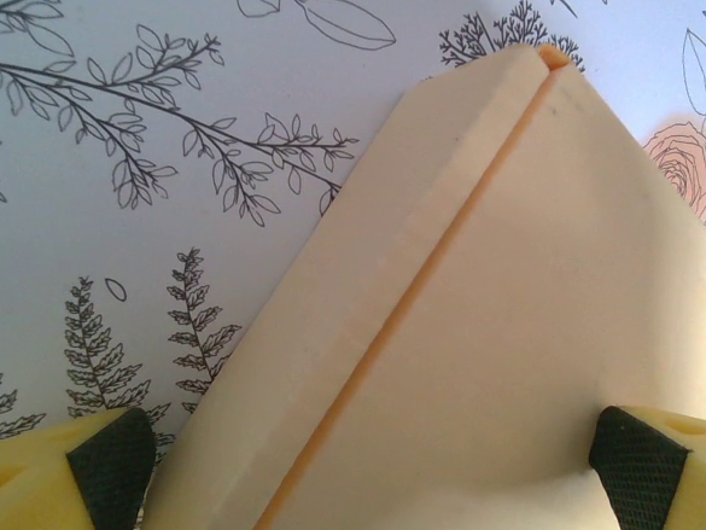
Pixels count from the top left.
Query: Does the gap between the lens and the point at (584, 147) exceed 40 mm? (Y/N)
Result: Y
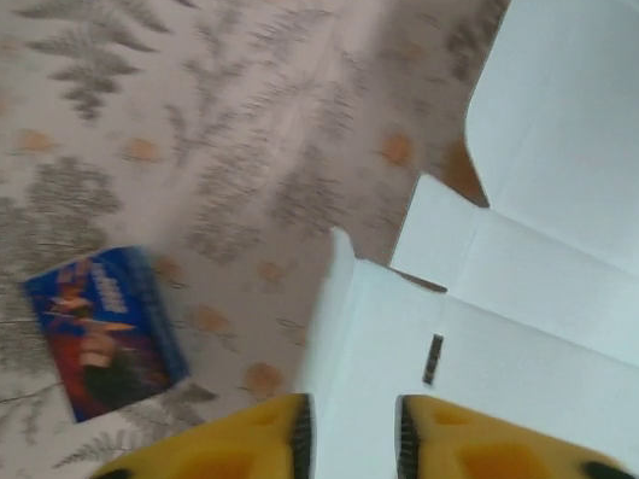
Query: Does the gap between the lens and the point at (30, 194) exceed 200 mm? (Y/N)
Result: Y
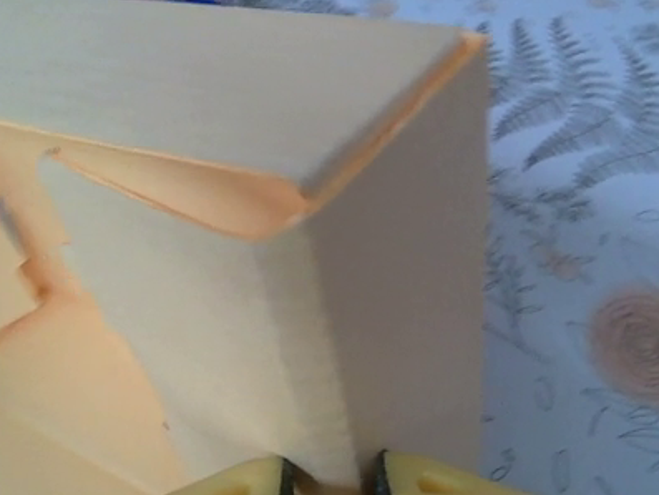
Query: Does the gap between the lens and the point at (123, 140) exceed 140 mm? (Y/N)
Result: N
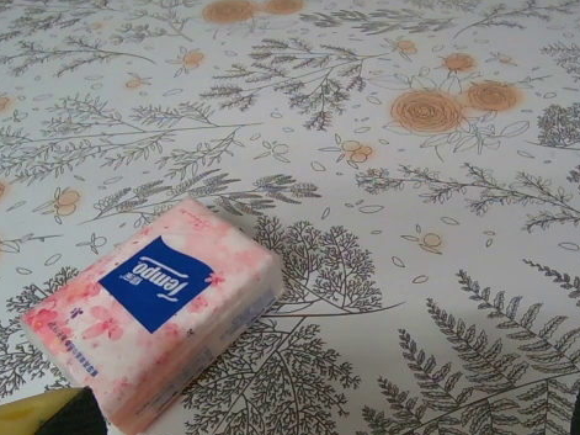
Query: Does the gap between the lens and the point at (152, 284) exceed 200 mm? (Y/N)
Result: N
